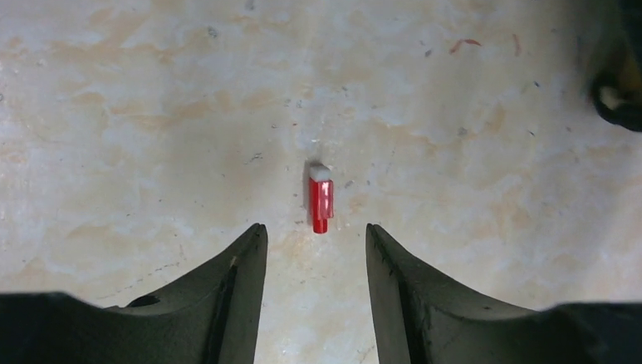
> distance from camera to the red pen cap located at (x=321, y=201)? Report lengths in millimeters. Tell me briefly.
Estimated at 214 mm.
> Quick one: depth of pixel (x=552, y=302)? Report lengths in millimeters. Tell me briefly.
Roughly 315 mm from the viewpoint.
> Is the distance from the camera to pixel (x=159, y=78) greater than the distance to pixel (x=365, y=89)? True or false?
False.
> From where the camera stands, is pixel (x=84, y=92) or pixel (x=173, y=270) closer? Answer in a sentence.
Pixel (x=84, y=92) is closer.
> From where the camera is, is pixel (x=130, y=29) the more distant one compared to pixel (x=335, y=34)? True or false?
False.
